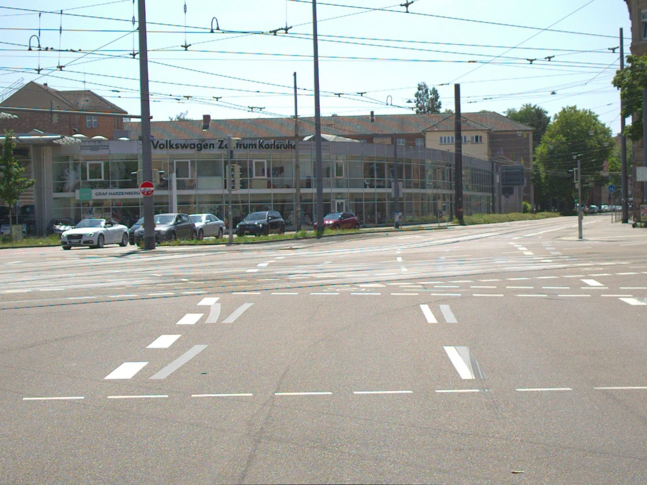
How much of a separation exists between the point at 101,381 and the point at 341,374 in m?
2.30

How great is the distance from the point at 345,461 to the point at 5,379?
5.43m

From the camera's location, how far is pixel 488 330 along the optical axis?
17882 mm

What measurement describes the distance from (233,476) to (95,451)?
1335 millimetres

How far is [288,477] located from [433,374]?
5473mm

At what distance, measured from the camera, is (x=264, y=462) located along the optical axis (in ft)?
28.0

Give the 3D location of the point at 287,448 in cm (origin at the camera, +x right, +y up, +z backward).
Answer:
(-24, -136, -920)

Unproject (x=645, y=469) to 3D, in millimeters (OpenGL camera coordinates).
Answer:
(1946, -1367, -8391)

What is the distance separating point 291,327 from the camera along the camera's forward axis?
18.4 meters

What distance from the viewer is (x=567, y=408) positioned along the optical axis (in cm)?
1103

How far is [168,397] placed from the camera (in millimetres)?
11698

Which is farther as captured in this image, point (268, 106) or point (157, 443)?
point (268, 106)

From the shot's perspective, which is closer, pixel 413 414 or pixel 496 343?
pixel 413 414

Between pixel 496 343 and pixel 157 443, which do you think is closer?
pixel 157 443

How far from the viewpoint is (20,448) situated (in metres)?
9.16

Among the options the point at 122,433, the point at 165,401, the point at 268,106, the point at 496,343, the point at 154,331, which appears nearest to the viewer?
the point at 122,433

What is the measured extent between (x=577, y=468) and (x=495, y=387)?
3.90 metres

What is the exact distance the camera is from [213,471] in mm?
8347

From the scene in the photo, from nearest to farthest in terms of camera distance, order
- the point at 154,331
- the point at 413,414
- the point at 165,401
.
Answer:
the point at 413,414
the point at 165,401
the point at 154,331

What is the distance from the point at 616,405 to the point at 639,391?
0.97m

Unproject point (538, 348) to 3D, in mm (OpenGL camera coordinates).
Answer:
(2455, -1210, -15837)

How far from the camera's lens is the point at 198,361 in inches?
573

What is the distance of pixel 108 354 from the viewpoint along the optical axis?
15.3 metres
